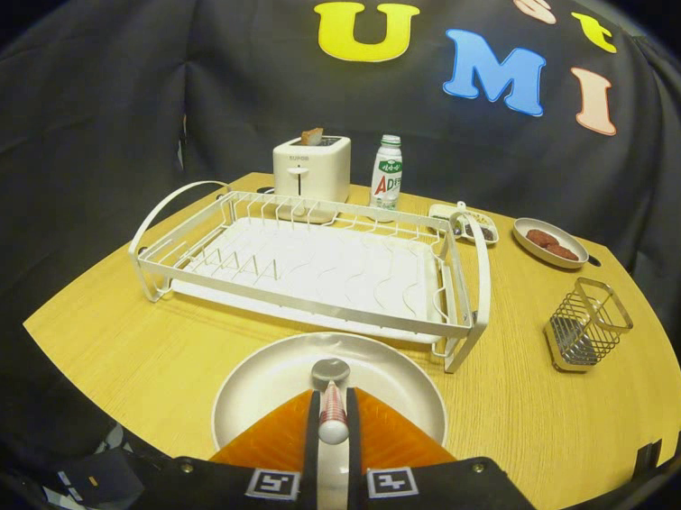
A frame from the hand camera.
Query: Identify the one closer to the camera: point <366, 407> or point <167, 195>.
Result: Should be point <366, 407>.
Query: Tell which is farther away: point <458, 194> or point <532, 463>.
Result: Point <458, 194> lies farther out.
Query: Looking at this photo, is point <563, 205> or point <510, 426> farther from where the picture was taken?
Result: It would be point <563, 205>.
Query: depth from camera for point <126, 281>
(Unit: inches)
Result: Close to 15.7 in.
Query: How far off is point <563, 205> from point <532, 463>? (Unit: inches)
Result: Looks like 37.7 in.
